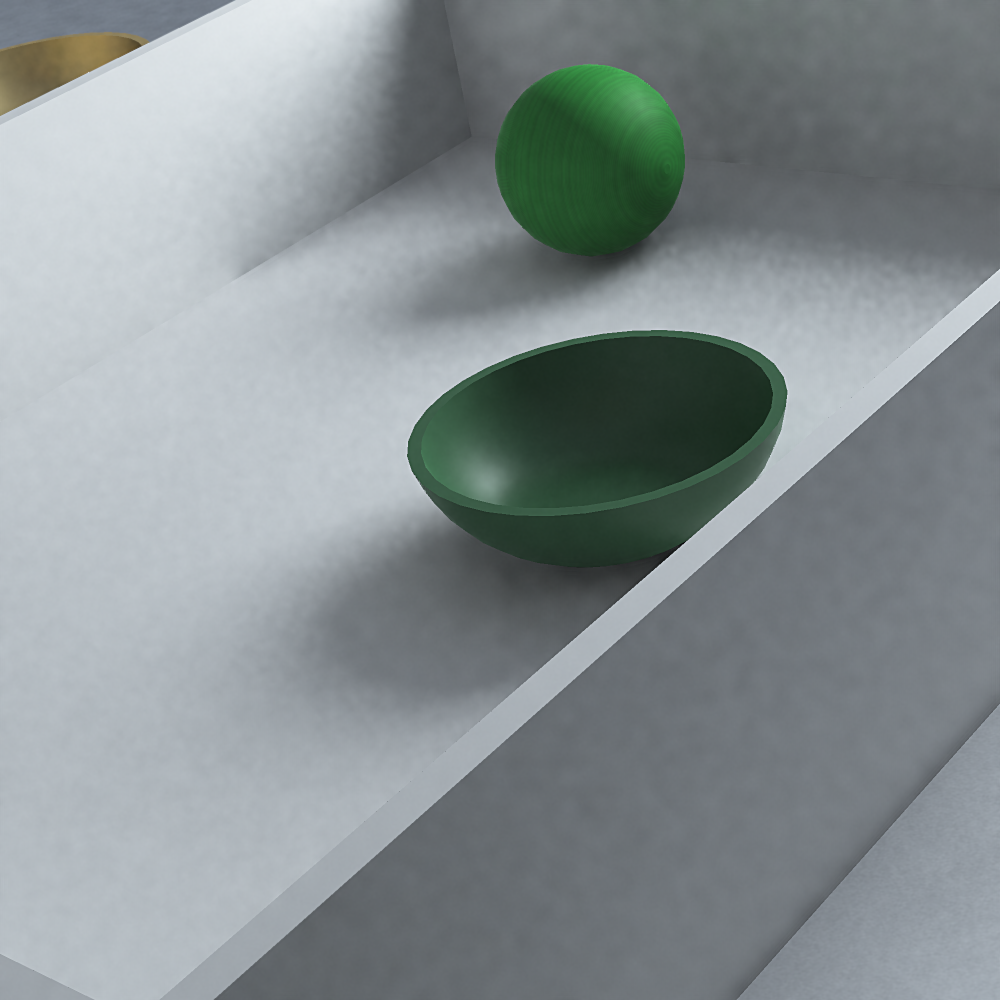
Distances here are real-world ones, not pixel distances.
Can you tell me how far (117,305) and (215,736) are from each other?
20.6 cm

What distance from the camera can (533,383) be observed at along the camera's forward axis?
0.501m

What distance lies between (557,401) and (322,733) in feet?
0.358

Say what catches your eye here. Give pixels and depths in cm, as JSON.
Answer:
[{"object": "bowl", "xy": [600, 444], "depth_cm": 49.9}]

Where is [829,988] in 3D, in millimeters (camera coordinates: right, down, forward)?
(51, 76, 346)

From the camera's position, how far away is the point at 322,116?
2.157ft

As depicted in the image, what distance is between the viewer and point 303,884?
0.271 m

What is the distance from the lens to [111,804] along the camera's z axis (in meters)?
0.423

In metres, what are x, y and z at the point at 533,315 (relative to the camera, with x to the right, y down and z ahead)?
(0.009, -0.048, 0.581)

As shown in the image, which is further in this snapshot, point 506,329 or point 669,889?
point 506,329

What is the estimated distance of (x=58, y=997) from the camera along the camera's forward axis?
262 mm

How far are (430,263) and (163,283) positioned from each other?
7.5cm

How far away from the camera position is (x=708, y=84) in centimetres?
64.0

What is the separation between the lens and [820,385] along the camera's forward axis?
51.7 cm

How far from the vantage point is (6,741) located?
0.449m

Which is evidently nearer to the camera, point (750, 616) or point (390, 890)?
point (390, 890)

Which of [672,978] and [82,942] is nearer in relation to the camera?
[672,978]

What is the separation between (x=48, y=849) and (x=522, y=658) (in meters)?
0.098
